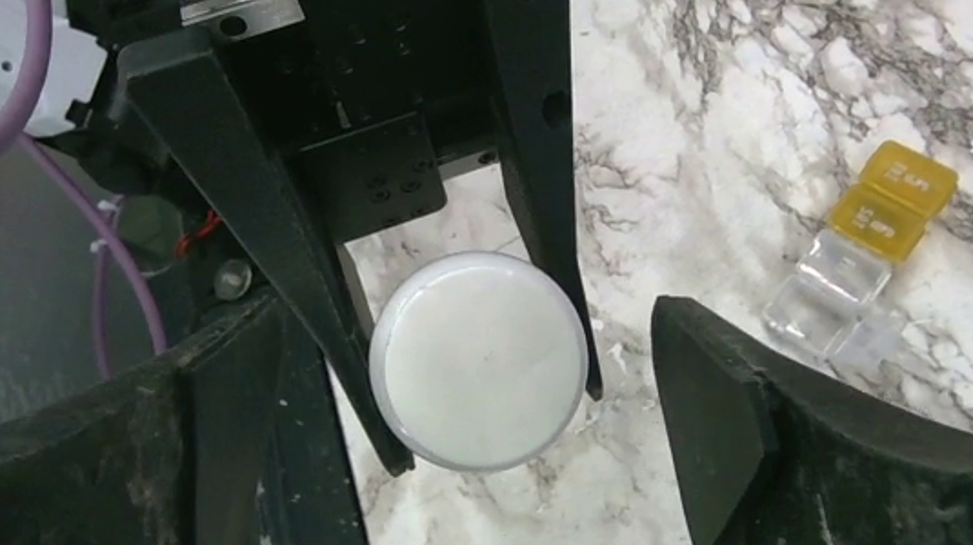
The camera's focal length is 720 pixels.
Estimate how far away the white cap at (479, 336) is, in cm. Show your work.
True size ≈ 4.2 cm
Edge pixels: (479, 251), (479, 471)
Size in pixels = 471 - 251 = 220 px
Depth = focal length · true size / size in pixels = 720 · 4.2 / 220 = 13.7 cm
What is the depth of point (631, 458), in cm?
38.2
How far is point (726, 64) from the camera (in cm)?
44.4
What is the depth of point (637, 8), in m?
0.480
